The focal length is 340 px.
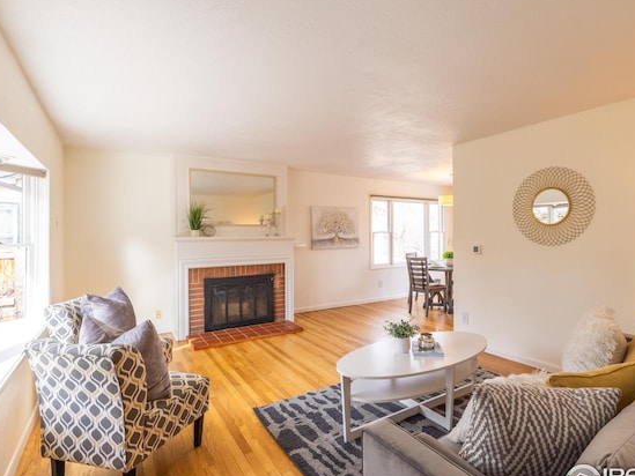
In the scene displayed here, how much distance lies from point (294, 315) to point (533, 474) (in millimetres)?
4634

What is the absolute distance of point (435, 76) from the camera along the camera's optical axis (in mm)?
2213

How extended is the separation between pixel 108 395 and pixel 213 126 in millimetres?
2493

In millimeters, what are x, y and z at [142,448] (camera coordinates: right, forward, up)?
(-864, 1758, -1051)

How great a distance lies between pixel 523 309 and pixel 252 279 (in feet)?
11.2

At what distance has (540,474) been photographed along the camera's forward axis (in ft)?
3.01

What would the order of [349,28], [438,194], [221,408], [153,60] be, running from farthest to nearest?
[438,194]
[221,408]
[153,60]
[349,28]

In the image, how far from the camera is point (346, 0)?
148 centimetres

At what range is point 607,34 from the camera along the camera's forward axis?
1.68 meters

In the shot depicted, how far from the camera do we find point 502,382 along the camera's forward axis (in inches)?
45.2

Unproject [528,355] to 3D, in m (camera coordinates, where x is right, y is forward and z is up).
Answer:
(2.12, 3.30, -1.18)

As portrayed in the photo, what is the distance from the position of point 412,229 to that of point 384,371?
5290 millimetres

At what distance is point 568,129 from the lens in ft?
9.62

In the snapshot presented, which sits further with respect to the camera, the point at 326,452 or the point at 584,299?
the point at 584,299

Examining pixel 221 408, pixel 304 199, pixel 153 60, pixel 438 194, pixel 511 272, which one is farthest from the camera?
pixel 438 194

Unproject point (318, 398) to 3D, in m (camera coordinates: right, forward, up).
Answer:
(0.02, 2.78, -1.30)

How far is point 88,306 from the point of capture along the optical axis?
242 centimetres

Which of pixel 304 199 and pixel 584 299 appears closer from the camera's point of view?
pixel 584 299

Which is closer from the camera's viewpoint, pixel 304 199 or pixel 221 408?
pixel 221 408

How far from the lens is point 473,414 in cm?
97

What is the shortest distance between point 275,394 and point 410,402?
3.64 ft

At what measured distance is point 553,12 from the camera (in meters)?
1.51

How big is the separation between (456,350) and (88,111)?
3551mm
